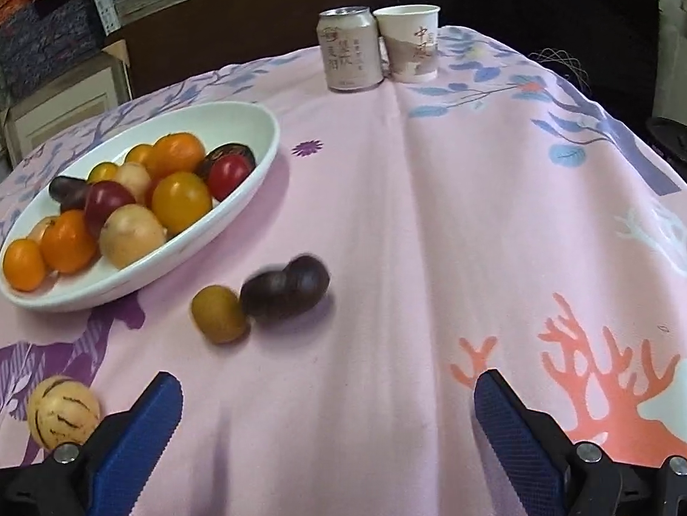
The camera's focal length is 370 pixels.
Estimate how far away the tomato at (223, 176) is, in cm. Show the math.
True span ≈ 3.0 cm
Endpoints: (209, 191), (243, 156)
Span in pixels = √((243 − 209)² + (191 − 156)²) = 49 px
Depth = focal length × true span / span in pixels = 370 × 3.0 / 49 = 22.7 cm
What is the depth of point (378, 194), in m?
0.232
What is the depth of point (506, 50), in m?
0.394
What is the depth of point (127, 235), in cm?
18.2
